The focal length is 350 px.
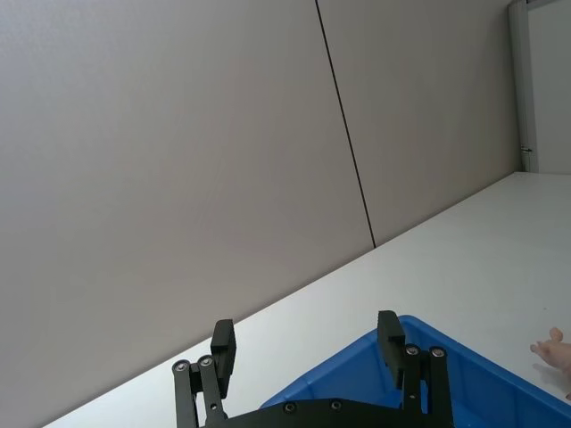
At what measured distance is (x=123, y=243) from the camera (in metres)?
0.435

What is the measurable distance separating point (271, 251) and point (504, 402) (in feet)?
1.132

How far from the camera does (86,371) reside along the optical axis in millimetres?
431

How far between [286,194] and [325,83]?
0.600 ft

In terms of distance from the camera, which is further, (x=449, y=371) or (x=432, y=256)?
(x=432, y=256)

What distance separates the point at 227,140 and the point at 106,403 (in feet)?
1.203

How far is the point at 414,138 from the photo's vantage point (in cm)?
62.7

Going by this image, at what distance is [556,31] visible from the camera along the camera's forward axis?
0.589 m

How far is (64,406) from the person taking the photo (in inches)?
16.90

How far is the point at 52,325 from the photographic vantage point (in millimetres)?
412

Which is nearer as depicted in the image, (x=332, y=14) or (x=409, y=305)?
(x=409, y=305)

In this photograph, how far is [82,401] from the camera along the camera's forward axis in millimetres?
440

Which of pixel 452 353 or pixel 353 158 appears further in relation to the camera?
pixel 353 158

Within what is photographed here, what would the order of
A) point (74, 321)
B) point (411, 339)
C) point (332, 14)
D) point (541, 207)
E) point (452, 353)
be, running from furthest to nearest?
point (541, 207) > point (332, 14) > point (74, 321) > point (411, 339) > point (452, 353)

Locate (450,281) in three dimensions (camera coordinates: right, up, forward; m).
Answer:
(0.229, -0.102, 0.490)

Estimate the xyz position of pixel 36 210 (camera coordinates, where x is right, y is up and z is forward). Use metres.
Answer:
(-0.283, -0.003, 0.393)

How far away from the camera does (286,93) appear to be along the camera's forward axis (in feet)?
1.702

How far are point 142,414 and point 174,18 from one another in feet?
1.570

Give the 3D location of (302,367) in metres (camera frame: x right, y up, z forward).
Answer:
(0.018, -0.186, 0.409)

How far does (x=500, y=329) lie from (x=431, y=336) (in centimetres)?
13.4

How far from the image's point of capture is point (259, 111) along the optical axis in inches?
19.86

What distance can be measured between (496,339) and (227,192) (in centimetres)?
37.0

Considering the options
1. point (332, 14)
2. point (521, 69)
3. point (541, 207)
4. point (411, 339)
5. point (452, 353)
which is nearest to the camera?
point (452, 353)
